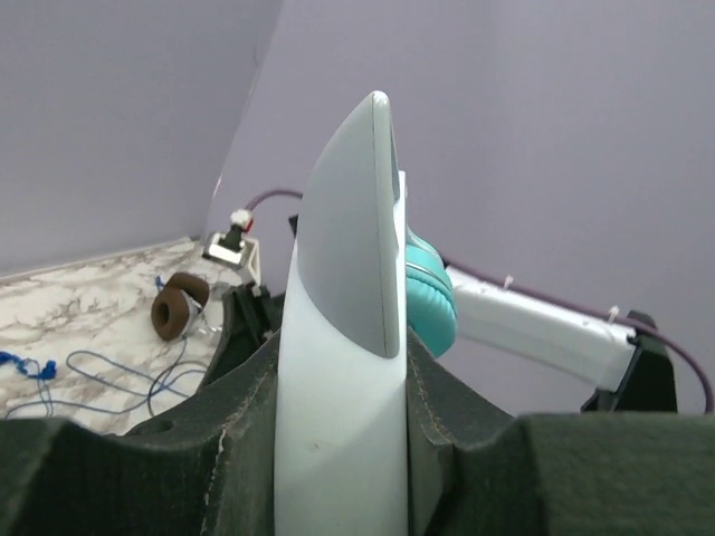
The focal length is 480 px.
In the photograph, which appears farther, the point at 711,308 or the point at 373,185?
the point at 711,308

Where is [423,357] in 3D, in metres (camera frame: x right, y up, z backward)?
(0.015, -0.021, -0.110)

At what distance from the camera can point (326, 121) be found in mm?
883

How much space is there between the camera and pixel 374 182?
0.100 m

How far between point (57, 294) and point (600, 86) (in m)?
0.864

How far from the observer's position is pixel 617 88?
65.0 centimetres

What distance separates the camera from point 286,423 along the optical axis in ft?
0.319

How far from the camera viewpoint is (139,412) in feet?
2.152

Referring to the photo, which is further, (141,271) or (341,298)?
(141,271)

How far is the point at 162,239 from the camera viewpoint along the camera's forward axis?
1.004m

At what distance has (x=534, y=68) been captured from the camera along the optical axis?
0.695 metres

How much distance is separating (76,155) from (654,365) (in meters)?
0.785

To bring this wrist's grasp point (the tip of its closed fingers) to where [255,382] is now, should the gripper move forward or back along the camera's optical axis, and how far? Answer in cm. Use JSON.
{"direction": "back", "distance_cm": 5.3}

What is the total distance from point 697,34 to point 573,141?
0.187 m

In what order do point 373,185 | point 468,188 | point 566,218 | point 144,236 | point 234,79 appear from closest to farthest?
1. point 373,185
2. point 566,218
3. point 468,188
4. point 234,79
5. point 144,236

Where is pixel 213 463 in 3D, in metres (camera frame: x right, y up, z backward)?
(-0.020, -0.027, -0.066)

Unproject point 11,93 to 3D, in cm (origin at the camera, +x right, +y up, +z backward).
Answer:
(-42.5, 21.5, -60.3)

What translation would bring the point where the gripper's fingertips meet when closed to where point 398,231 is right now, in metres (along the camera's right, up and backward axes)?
(0.013, 0.029, 0.036)

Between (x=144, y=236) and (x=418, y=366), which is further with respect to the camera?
(x=144, y=236)

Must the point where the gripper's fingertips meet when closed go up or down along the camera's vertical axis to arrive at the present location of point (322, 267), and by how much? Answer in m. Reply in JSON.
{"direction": "up", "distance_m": 0.021}

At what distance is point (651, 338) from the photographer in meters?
0.413

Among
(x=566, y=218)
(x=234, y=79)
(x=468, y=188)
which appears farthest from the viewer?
(x=234, y=79)

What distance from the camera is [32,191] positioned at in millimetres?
707

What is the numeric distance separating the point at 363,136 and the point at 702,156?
0.697 m

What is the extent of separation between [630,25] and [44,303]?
0.921 m

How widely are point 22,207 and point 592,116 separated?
829 millimetres

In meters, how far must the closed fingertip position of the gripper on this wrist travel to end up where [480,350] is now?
0.728
